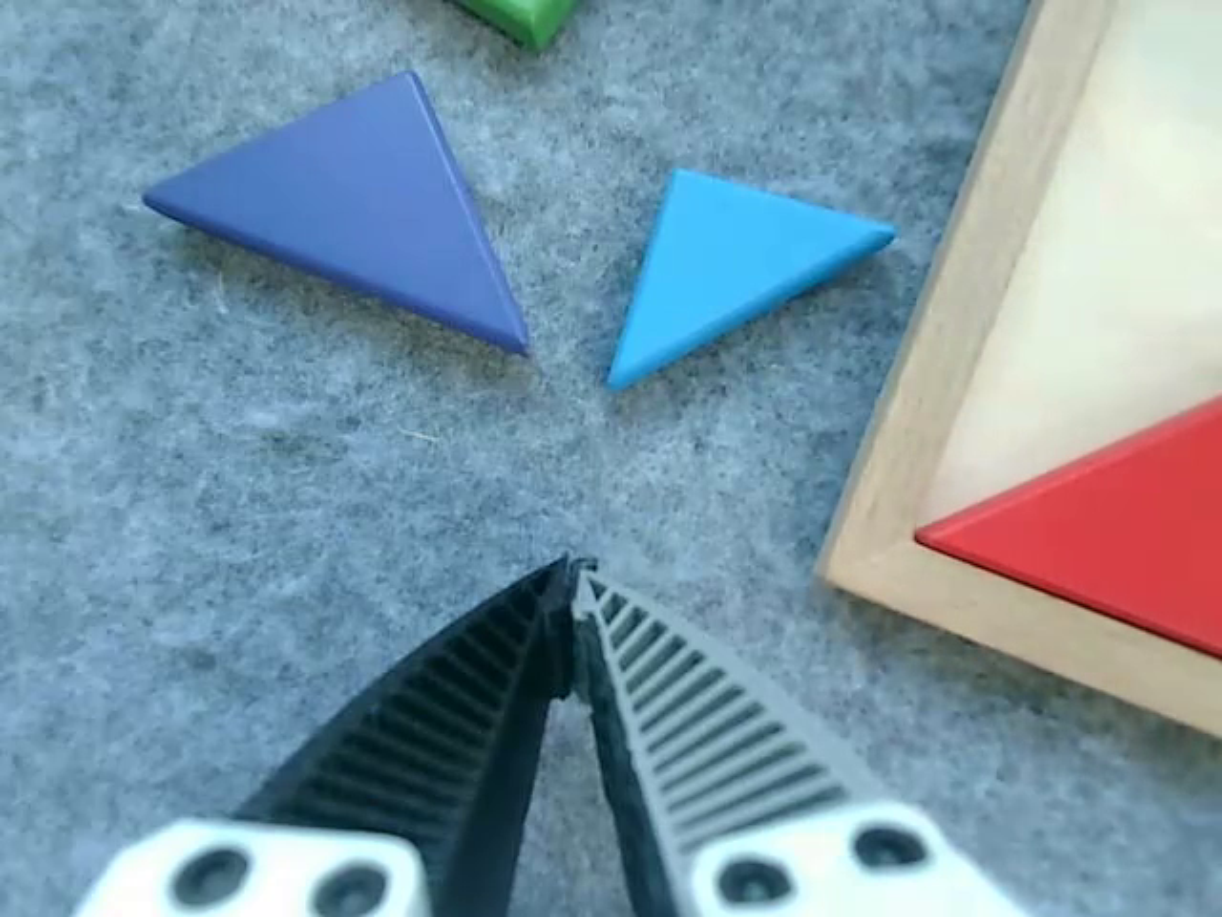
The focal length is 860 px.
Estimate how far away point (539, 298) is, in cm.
13.6
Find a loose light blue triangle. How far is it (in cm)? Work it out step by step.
Location: (736, 256)
Endpoints: (679, 170), (755, 316)
Apparent span = √((755 - 679)² + (316 - 170)²) = 165 px
Real span ≈ 2.4 cm
Depth = focal length · real span / apparent span = 860 · 2.4 / 165 = 12.5 cm
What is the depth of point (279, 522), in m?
0.14
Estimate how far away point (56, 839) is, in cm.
13.4
